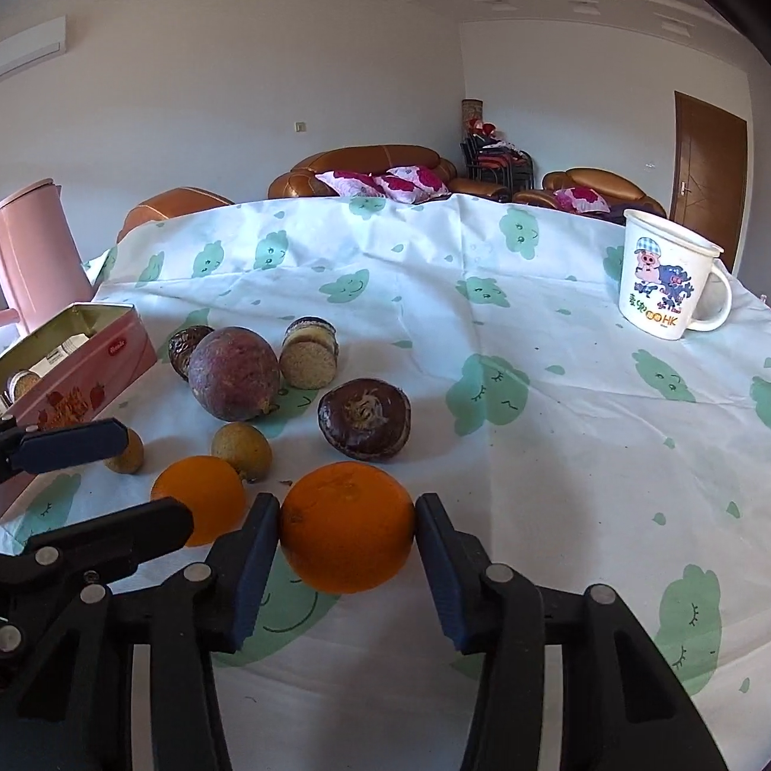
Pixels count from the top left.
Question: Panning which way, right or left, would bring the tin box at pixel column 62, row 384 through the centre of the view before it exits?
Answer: left

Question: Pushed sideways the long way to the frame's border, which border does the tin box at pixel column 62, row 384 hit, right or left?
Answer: right

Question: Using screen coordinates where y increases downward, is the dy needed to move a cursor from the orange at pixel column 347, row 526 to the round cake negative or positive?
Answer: negative

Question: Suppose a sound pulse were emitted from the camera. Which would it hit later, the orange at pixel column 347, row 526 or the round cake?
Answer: the round cake

